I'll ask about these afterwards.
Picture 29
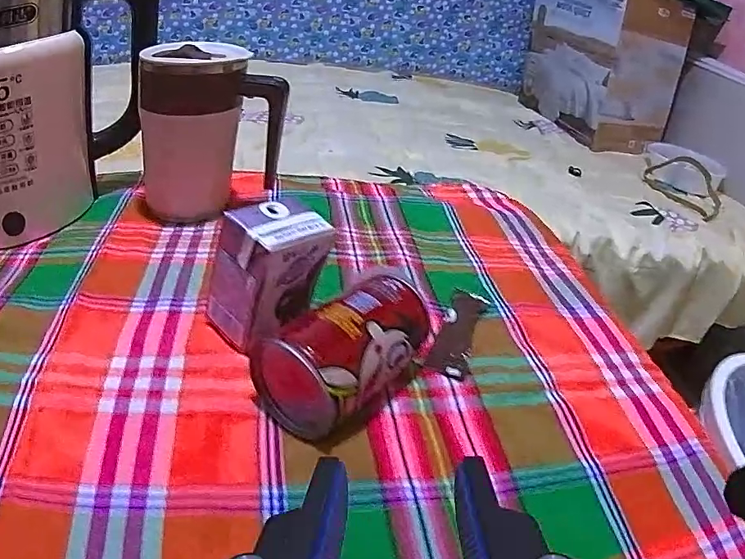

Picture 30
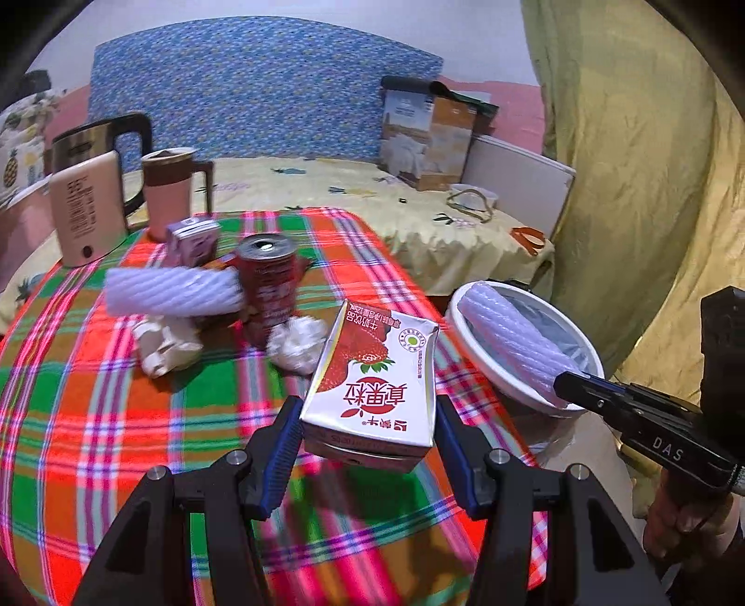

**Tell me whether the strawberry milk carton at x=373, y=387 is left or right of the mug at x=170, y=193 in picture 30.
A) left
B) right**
B

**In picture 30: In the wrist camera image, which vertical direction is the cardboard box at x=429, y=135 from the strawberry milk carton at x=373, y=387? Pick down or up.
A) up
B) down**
A

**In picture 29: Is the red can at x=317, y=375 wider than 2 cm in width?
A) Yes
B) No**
A

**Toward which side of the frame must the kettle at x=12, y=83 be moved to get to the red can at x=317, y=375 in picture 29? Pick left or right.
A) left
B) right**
B

